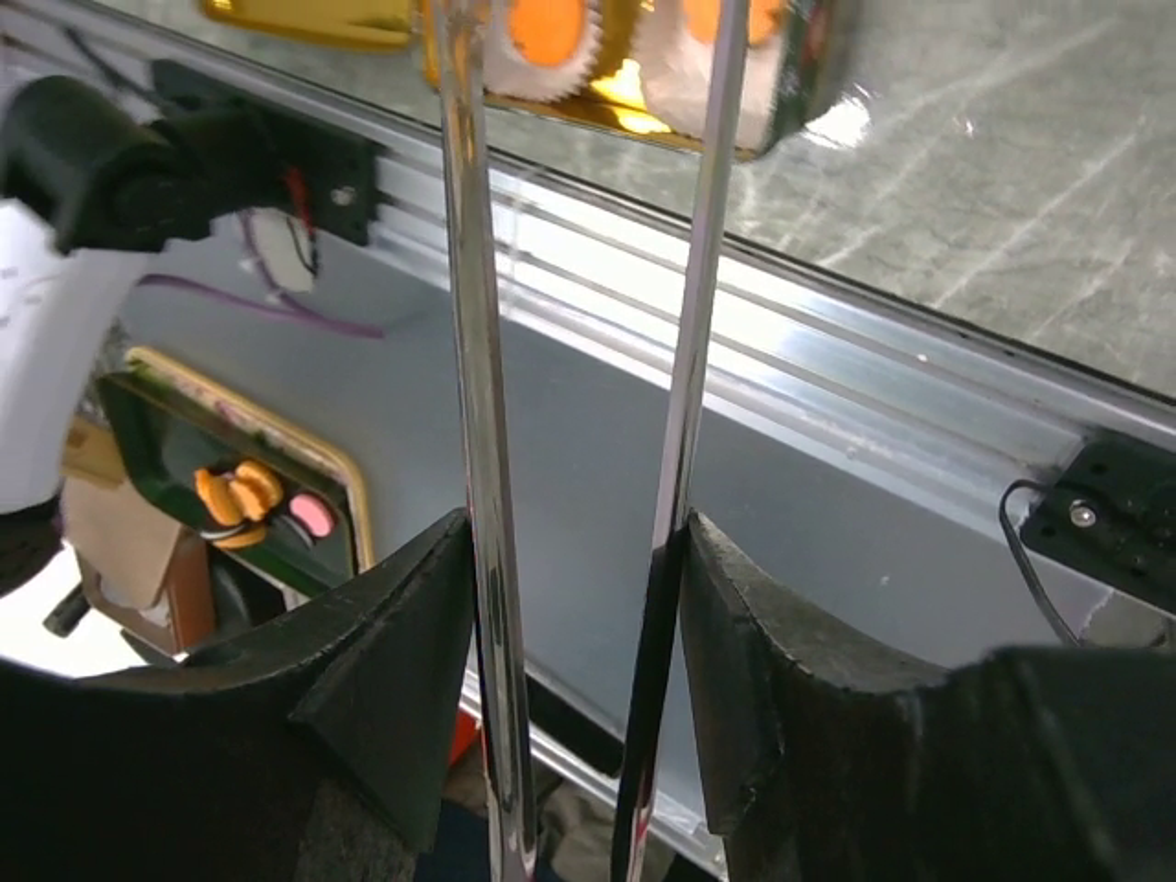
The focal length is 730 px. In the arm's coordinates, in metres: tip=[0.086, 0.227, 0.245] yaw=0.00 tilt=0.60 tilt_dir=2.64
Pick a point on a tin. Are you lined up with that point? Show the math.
Tin: at (781, 94)
Where the gripper would land if it went straight down: (871, 217)
Error right in the image ~ -0.030 m
Error up in the image ~ 0.054 m
Image right, in the arm's axes = (cos(yaw), sin(yaw)) = (cos(0.00), sin(0.00)) = (1.000, 0.000)
Image up, in the arm's axes = (-sin(yaw), cos(yaw)) = (0.000, 1.000)
Move = error right * image right + error up * image up = -0.030 * (1.000, 0.000) + 0.054 * (0.000, 1.000) = (-0.030, 0.054) m
New position = tip + move = (0.086, 0.227) + (-0.030, 0.054) = (0.056, 0.281) m
Distance to move = sqrt((-0.030)**2 + 0.054**2) = 0.062 m
Lined up (within 0.02 m)? 0.062 >= 0.02, so no
